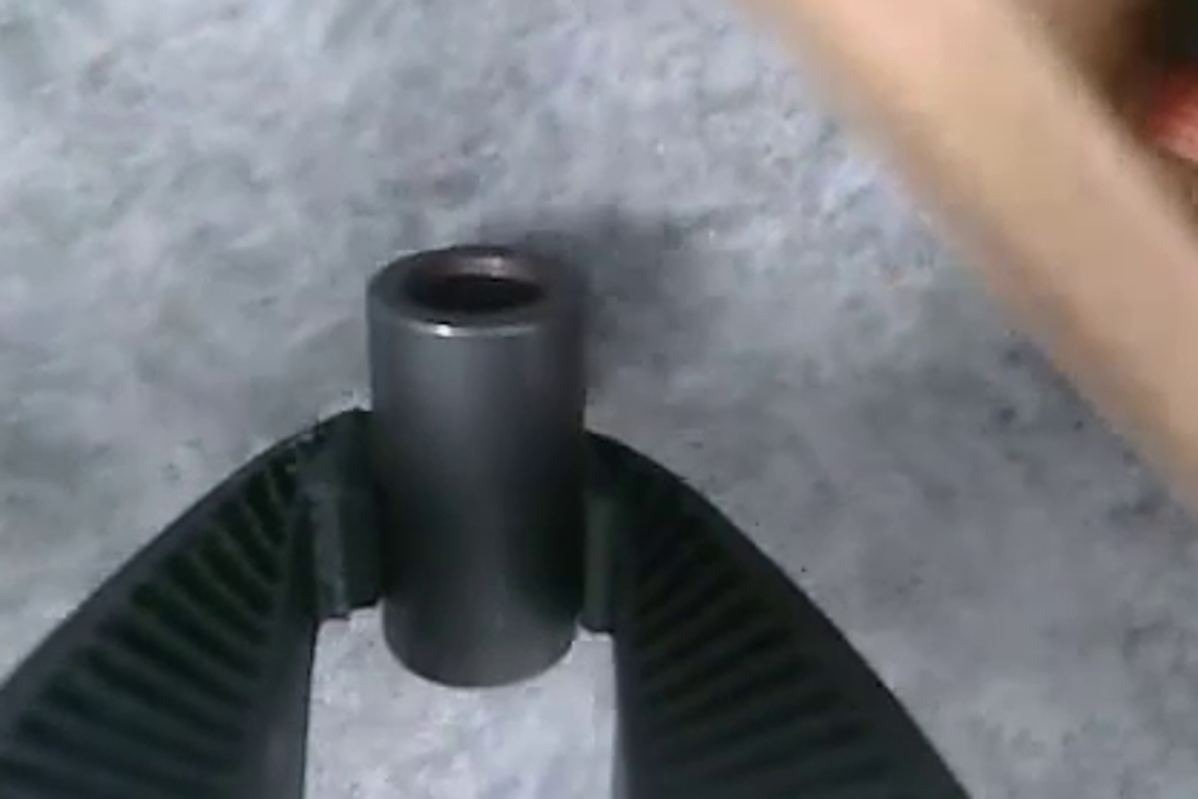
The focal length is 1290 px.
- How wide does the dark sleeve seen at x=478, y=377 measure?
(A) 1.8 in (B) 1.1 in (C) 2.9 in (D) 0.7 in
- (D) 0.7 in
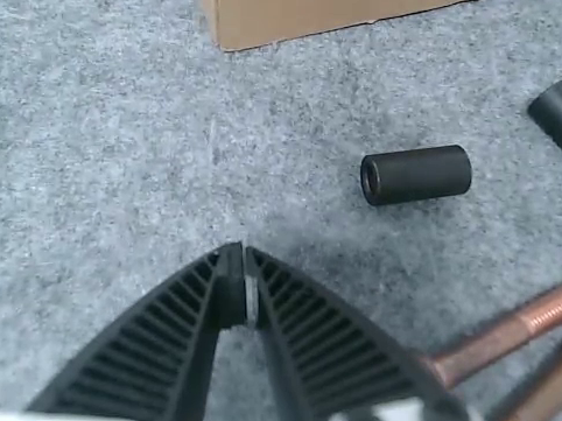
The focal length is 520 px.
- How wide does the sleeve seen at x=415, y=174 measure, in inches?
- 0.7 in
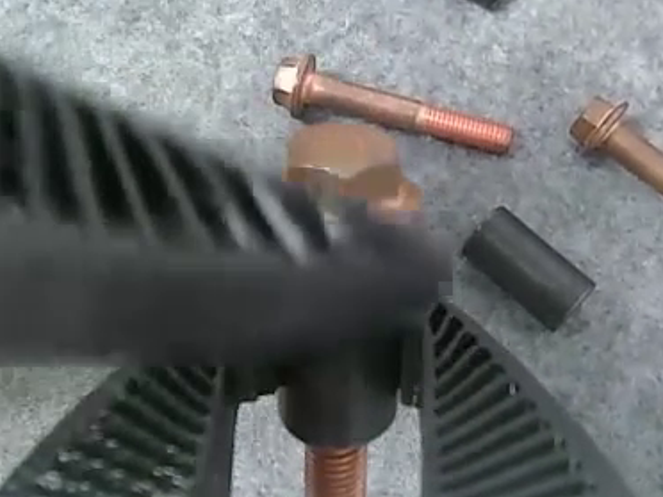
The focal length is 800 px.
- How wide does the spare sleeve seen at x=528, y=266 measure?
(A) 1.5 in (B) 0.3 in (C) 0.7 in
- (C) 0.7 in
